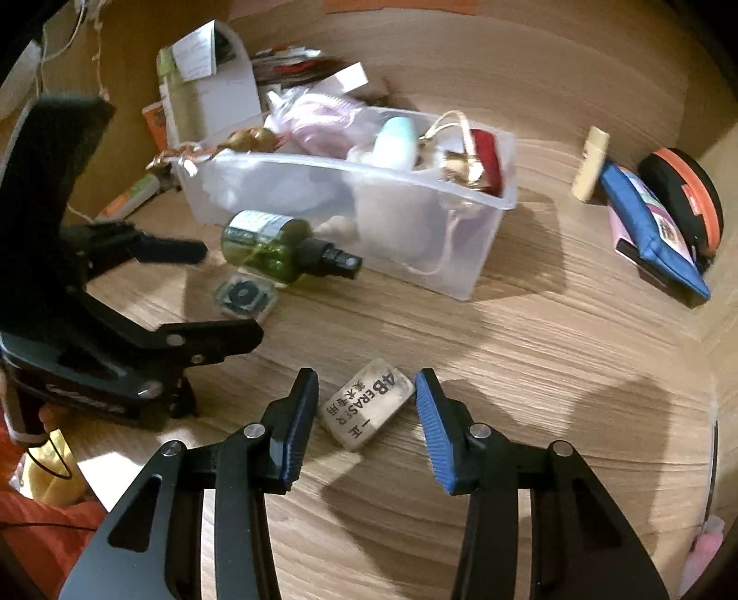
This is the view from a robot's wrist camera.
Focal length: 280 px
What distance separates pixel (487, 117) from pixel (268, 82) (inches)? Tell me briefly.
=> Around 11.1 inches, point to point.
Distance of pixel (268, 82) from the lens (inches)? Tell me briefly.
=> Looks like 10.0 inches.
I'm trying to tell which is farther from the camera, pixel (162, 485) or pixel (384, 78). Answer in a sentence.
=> It would be pixel (384, 78).
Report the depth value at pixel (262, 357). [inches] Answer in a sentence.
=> The depth is 5.8 inches.
